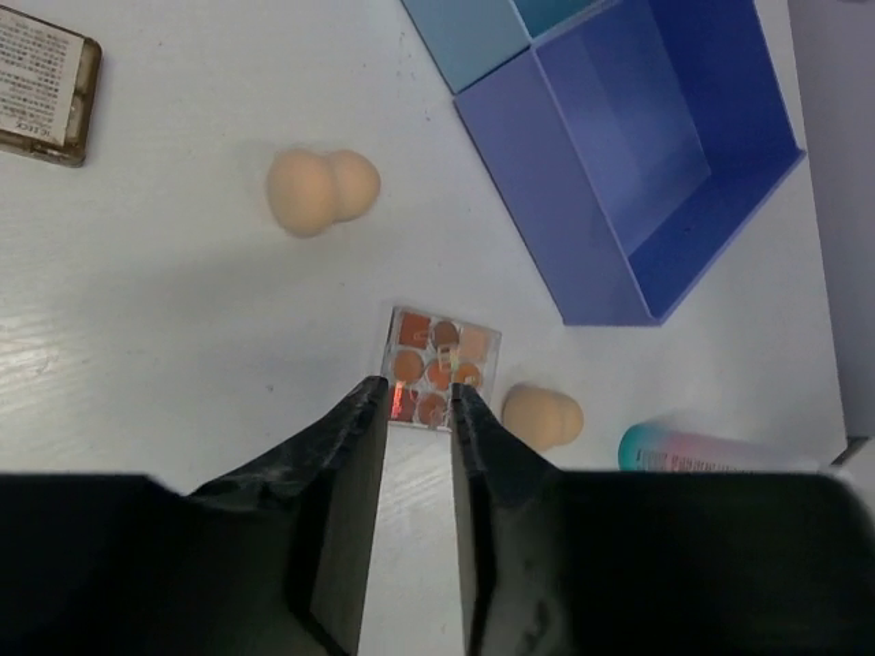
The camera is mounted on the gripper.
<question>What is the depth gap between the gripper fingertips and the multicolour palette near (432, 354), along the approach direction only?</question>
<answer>10.4 cm.</answer>
